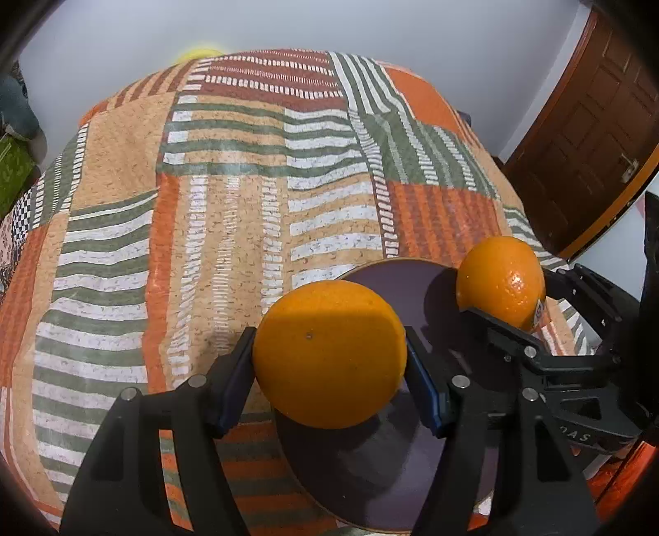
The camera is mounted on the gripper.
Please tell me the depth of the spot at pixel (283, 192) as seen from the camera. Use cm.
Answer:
Looks like 21.7 centimeters.
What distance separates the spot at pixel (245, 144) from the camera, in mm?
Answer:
I'd say 209 millimeters.
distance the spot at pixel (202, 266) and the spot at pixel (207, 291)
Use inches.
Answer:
approx 0.9 inches
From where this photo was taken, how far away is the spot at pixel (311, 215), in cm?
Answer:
Roughly 21.0 centimeters.
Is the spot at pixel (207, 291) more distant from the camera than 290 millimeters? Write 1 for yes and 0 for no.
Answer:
0
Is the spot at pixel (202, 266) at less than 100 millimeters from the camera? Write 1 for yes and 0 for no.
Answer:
0
